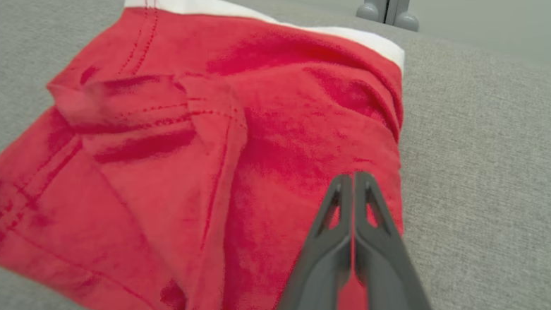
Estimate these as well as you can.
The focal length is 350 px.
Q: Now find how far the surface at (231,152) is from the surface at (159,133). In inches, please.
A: 1.1 in
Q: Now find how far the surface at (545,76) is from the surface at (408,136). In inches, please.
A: 5.9 in
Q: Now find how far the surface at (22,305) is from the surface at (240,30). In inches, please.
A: 5.6 in
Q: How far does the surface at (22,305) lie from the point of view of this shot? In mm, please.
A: 154 mm
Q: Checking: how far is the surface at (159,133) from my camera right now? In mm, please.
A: 130 mm
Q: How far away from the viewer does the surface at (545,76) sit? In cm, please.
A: 23.8 cm
